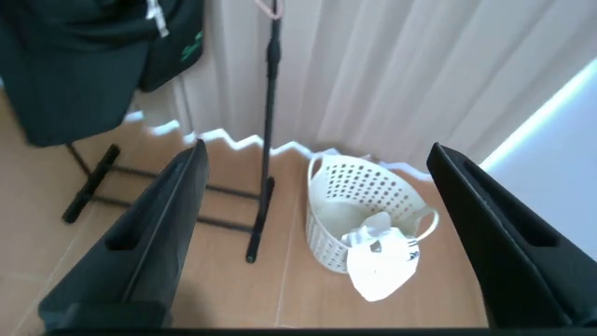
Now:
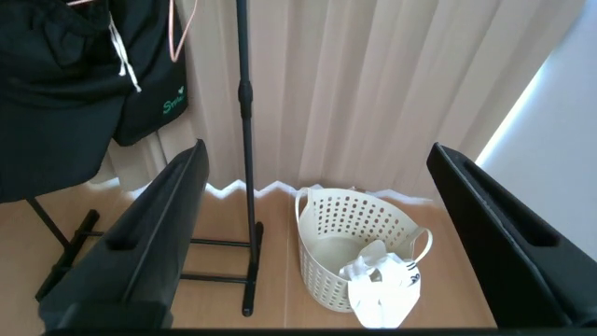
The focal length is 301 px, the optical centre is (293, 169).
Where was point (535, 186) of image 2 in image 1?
[555, 183]
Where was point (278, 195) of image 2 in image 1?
[292, 155]
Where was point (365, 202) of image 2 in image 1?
[378, 173]
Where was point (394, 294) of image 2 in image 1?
[390, 265]
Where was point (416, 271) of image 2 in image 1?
[416, 248]
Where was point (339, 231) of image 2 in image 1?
[347, 197]
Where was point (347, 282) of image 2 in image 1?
[347, 248]
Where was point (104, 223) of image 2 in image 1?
[124, 158]
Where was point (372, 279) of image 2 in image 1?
[372, 249]
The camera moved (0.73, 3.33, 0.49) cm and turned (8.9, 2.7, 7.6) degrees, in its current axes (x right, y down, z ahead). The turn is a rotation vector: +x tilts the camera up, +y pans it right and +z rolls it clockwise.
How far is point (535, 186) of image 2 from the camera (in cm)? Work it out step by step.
Same point in image 1: (555, 183)
Lens distortion: too large to triangulate
Depth ~ 106.6 cm
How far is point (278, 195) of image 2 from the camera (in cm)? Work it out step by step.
Same point in image 1: (292, 155)
Lens distortion: small
With the camera's turn undone = (292, 155) rotated by (-8.9, -2.7, -7.6) degrees = (279, 203)
Parallax in y = 203 - 195 = 8 px, too small to triangulate
Depth ~ 159.4 cm
